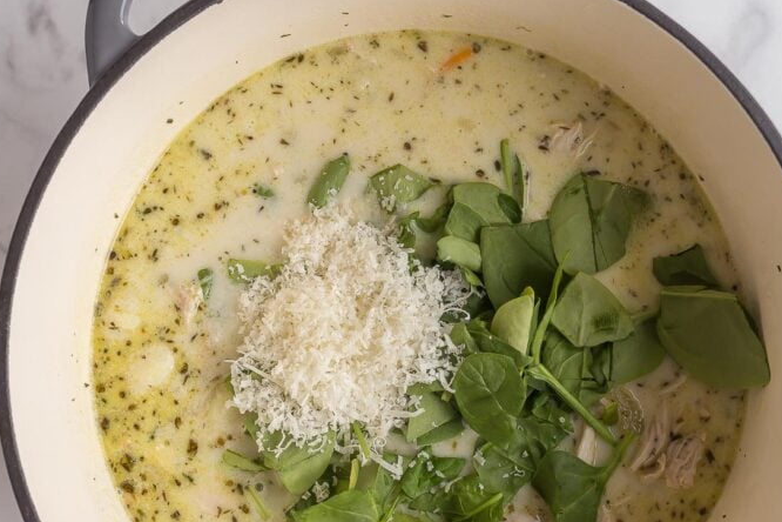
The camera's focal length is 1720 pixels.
Question: Estimate how far from the lens the pile of grated parmesan is. I need it in centimetres. Answer in JSON.
Answer: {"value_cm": 53.0}

Question: Estimate how far from the lens the spot at pixel (x=137, y=256) is. I need it in centimetres. Answer in JSON.
Answer: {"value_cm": 56.6}

Question: Estimate how far from the lens the creamy soup is. I need it in centimetres. Answer in JSON.
Answer: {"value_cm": 56.0}

